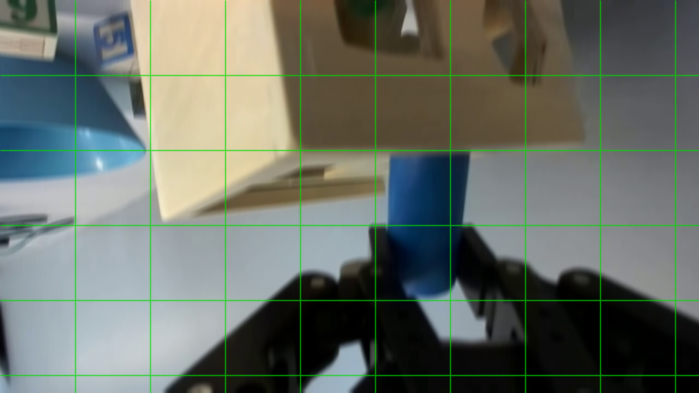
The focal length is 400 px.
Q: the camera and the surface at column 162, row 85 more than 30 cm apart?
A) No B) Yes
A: A)
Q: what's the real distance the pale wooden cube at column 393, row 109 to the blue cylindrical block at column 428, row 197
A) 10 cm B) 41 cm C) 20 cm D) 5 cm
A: D)
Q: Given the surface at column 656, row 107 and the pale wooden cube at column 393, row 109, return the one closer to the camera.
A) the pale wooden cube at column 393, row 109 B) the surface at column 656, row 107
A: A)
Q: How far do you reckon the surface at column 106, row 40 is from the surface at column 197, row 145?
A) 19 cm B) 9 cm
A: A)
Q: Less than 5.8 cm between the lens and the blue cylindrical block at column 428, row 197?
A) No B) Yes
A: A)
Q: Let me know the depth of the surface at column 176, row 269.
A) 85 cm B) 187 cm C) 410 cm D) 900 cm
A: A)
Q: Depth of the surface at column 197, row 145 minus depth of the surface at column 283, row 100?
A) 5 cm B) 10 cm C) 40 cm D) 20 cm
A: A)
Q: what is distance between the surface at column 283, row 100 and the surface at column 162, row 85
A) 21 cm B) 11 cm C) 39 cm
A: B)
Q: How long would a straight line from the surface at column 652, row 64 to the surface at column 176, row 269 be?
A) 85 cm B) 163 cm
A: A)
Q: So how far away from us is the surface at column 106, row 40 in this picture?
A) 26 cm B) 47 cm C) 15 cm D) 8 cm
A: A)
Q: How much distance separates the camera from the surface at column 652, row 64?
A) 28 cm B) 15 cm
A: A)
